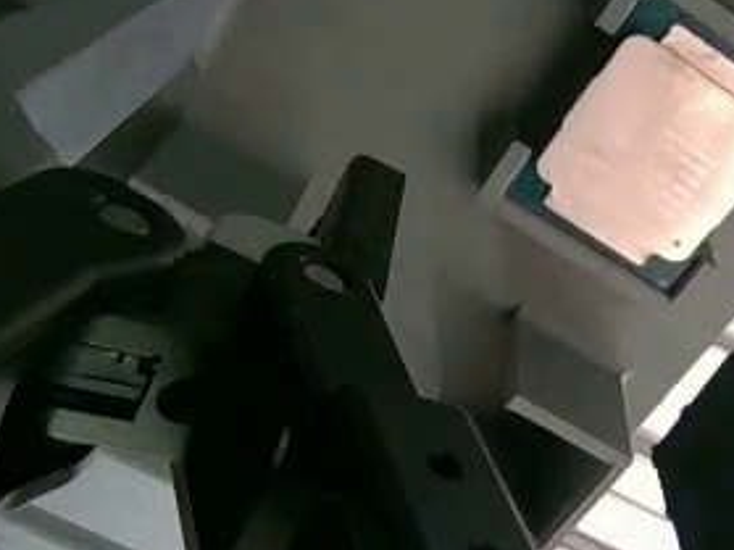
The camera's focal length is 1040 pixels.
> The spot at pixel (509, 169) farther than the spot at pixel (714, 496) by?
approximately 10.3 centimetres
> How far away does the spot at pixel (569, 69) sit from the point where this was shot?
approximately 23.4 centimetres
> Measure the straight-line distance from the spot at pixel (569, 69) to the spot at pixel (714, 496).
approximately 12.8 centimetres
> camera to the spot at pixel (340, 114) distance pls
approximately 24.6 centimetres
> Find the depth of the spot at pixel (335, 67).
approximately 24.2 centimetres
